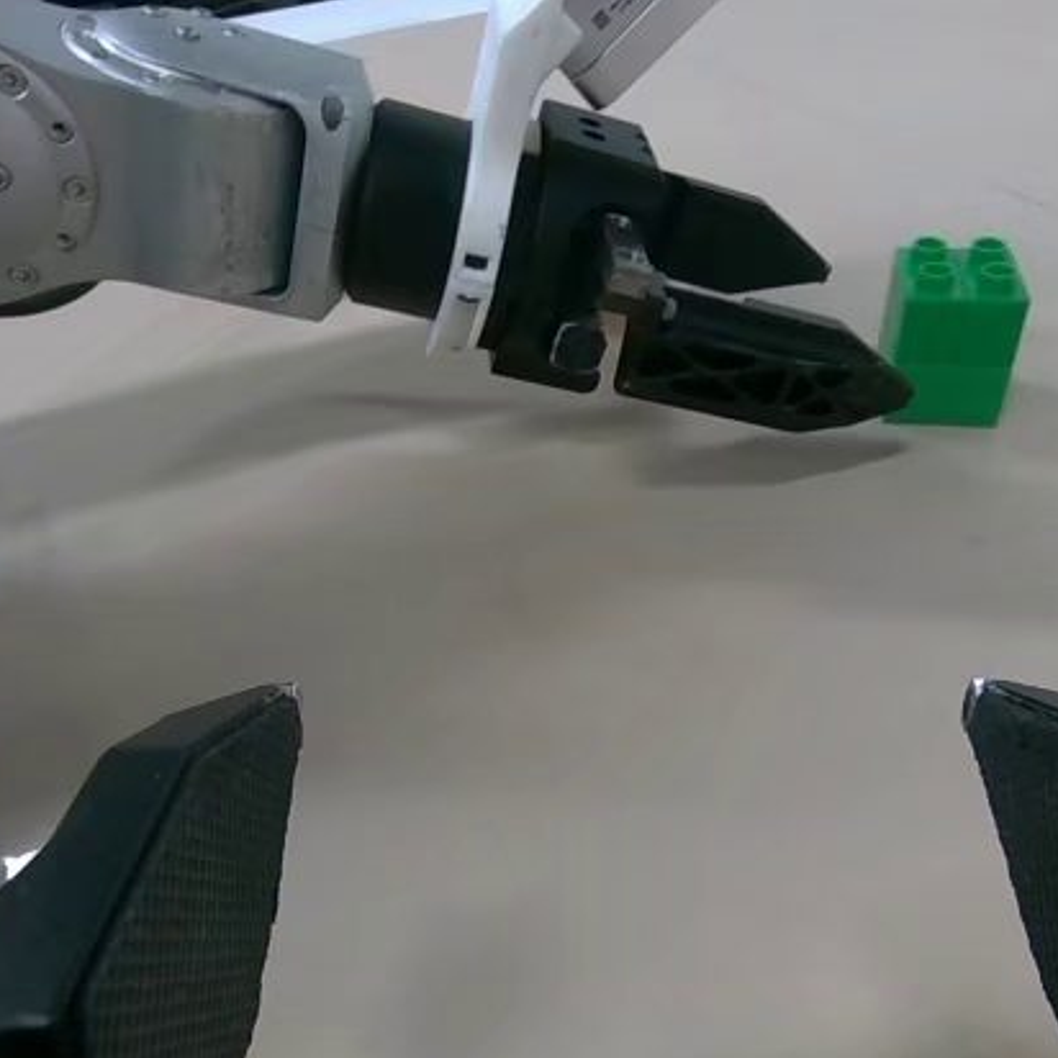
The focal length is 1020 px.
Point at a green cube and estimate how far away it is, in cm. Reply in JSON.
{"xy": [956, 335], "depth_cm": 26.2}
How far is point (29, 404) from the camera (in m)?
0.314
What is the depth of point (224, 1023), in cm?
7.7
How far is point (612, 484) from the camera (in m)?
0.265
